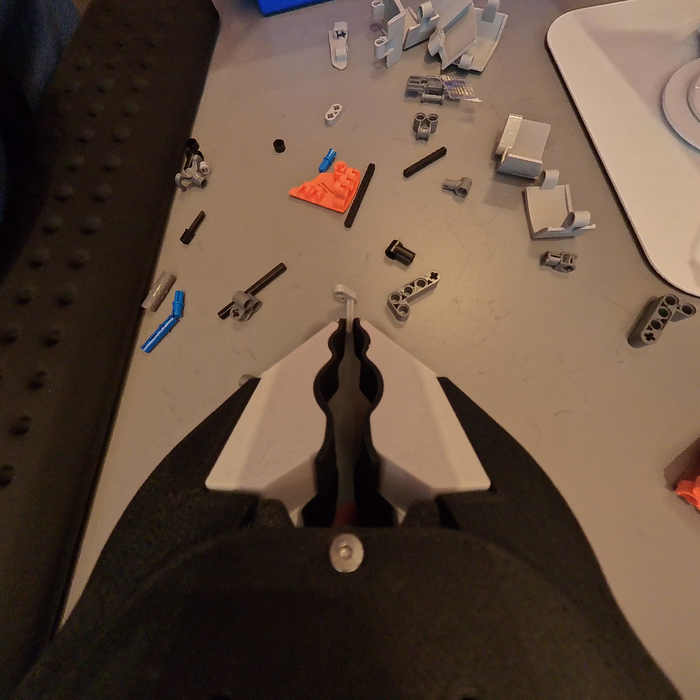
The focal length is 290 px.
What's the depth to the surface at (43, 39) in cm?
About 19.9 cm
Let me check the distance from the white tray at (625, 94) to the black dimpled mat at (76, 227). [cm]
About 34.2 cm
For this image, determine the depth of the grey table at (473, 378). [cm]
About 14.9 cm
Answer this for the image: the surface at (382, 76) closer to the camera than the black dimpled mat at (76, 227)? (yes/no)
No
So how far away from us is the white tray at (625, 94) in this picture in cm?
About 18.6 cm
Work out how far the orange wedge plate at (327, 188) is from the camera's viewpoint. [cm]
About 18.5 cm
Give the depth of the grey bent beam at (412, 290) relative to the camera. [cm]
About 15.6 cm
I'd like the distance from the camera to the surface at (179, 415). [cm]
About 15.4 cm
